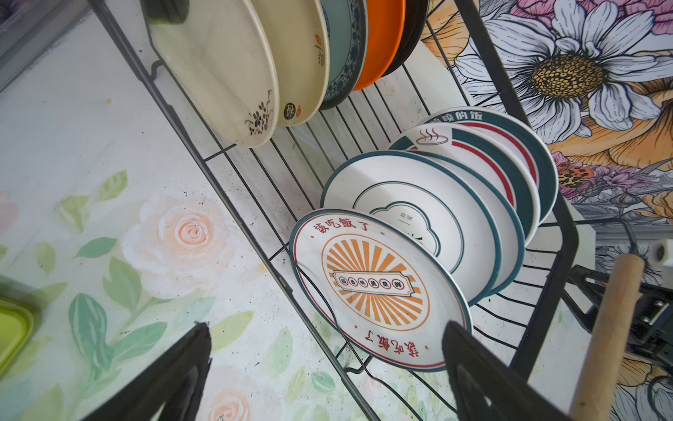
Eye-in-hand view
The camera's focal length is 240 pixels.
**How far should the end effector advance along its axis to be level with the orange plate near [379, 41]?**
Approximately 0.243 m.

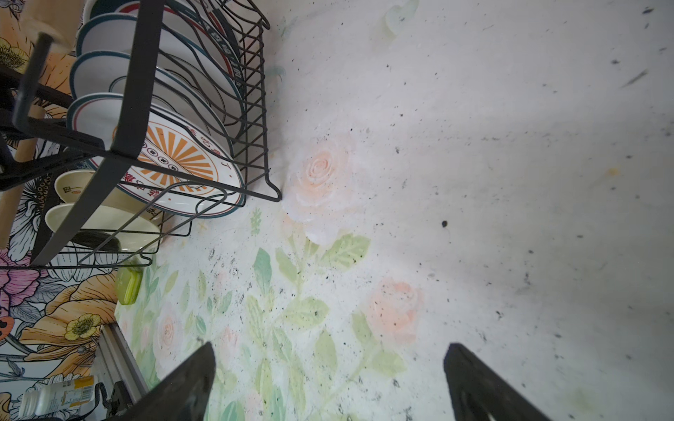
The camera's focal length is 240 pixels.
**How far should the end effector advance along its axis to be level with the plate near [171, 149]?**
Approximately 0.181 m.

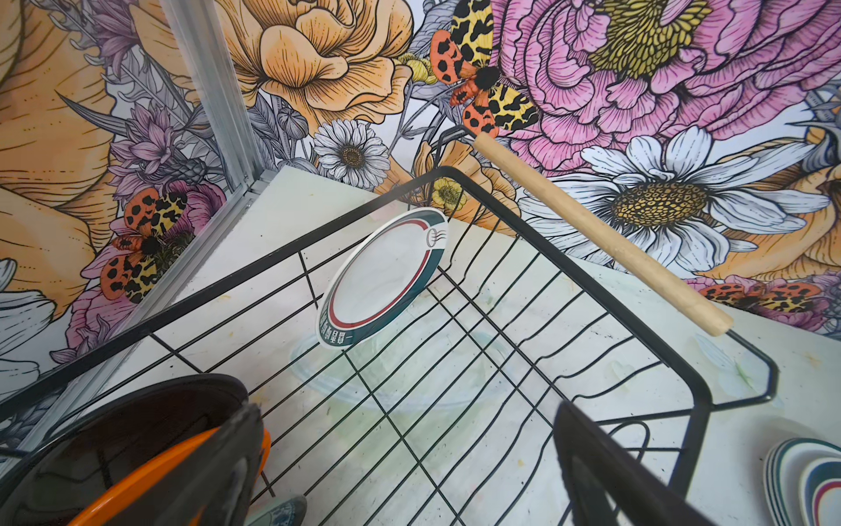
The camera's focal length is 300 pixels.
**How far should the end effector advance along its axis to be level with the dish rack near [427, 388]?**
Approximately 0.187 m.

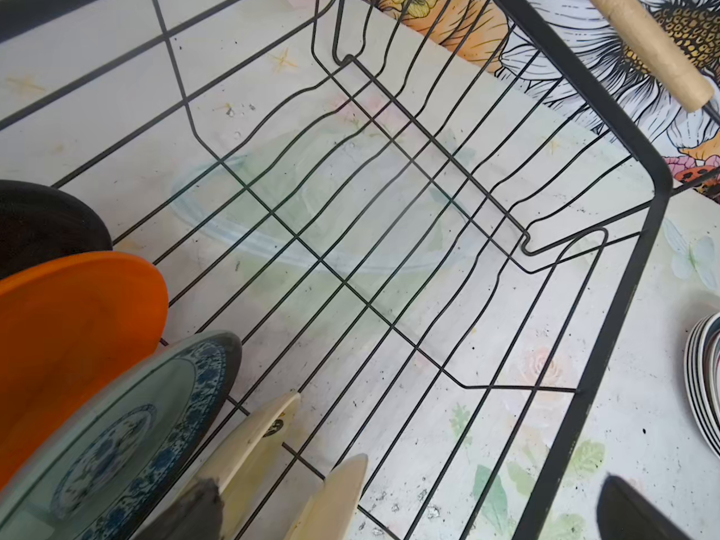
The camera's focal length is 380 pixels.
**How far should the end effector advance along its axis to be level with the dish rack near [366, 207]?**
Approximately 0.285 m.

